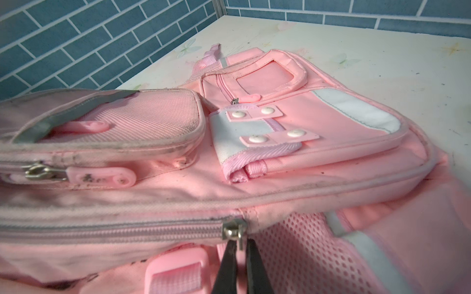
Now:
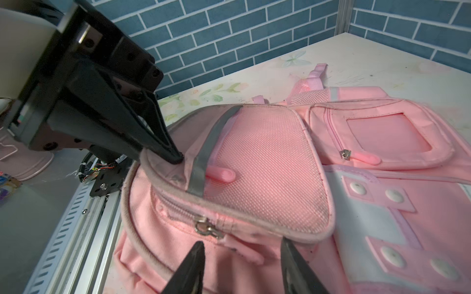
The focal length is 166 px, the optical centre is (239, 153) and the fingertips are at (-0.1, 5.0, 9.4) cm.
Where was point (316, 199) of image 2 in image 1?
[187, 123]
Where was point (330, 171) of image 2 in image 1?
[217, 112]
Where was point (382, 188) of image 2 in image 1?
[259, 109]
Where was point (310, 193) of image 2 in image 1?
[183, 122]
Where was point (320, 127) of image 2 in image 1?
[214, 90]
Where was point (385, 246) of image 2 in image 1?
[253, 136]
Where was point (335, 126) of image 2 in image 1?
[227, 86]
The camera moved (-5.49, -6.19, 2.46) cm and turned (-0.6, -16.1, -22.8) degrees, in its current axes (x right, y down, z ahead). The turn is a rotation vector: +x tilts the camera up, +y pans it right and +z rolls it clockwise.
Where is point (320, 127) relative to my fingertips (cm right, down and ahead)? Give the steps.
Same point in image 1: (214, 90)
Lens distortion: small
With the camera's turn undone = (214, 90) rotated by (0.6, 16.1, 22.8) degrees = (287, 91)
Disparity in y = 91 - 127 = -36 px
Pixels from centre = 91 - 153 = -62 px
Depth = (focal length * move down - pixels from centre * move ahead) / disparity = (166 * (-6.19) - (-62) * 2.46) / (-36) = (-1027.54 - (-152.52)) / (-36) = -875.02 / (-36) = 24.3 cm
Right of the camera ≈ 12.0 cm
Down from the camera ≈ -3.6 cm
From the fingertips = (right, down, depth) - fingertips = (12.0, -3.6, 24.3) - (-0.1, 5.0, 9.4) = (12.1, -8.6, 14.9) cm
Would closing now pinch that exact spot? no
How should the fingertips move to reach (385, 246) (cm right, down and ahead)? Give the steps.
Same point in image 1: (253, 136)
Lens distortion: small, but non-square pixels can throw off triangulation
Estimated depth ≈ 12.9 cm
Right of the camera ≈ 11.4 cm
Down from the camera ≈ 6.8 cm
From the fingertips = (right, down, depth) - fingertips = (11.4, 6.8, 12.9) - (-0.1, 5.0, 9.4) = (11.5, 1.8, 3.5) cm
Would closing now pinch that exact spot? no
